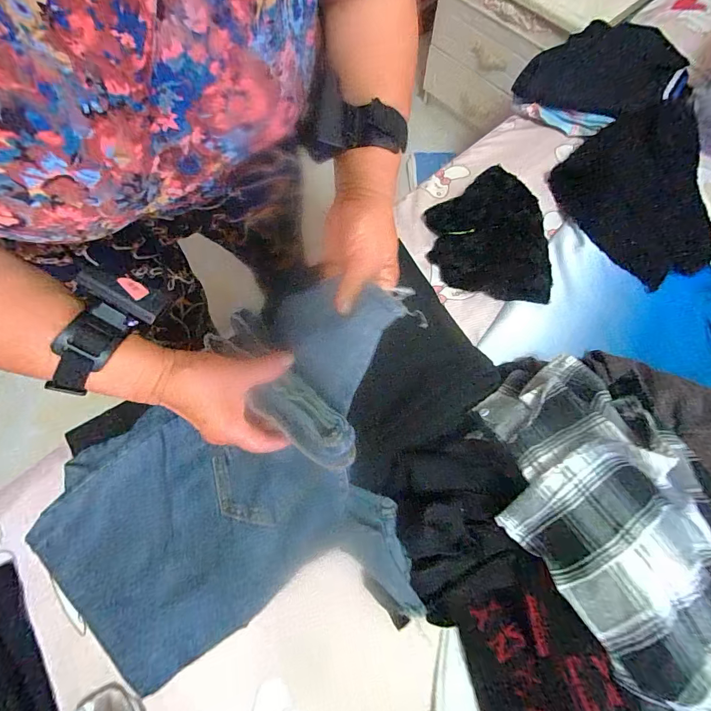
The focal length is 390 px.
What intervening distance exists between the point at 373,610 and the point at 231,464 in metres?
0.230

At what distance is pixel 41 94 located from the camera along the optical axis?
0.551 ft

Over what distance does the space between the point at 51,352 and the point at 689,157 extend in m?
0.901

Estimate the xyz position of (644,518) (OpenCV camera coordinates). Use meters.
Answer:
(0.242, 0.133, 0.334)

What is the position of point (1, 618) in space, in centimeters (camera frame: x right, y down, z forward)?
(-36.8, 26.9, 44.5)

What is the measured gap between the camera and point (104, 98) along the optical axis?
7.05 inches

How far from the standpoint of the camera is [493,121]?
111.5cm

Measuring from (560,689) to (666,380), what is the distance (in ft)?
1.141

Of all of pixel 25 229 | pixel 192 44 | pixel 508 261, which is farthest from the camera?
pixel 508 261

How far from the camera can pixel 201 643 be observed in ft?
1.325

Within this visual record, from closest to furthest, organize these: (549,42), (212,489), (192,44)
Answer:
1. (192,44)
2. (212,489)
3. (549,42)

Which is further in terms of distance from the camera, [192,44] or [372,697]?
[372,697]

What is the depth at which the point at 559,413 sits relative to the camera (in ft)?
1.253

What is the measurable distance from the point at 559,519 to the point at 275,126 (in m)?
0.394

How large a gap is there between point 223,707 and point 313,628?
4.26 inches

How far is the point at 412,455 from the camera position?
0.459 metres

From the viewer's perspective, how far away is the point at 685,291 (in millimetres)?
544

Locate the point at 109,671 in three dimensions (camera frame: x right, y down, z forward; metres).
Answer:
(-0.251, 0.320, 0.441)

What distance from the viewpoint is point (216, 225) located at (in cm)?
52.0

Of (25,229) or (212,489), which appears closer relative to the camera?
(25,229)

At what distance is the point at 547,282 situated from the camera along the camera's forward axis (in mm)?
523

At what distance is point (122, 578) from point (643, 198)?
0.895m
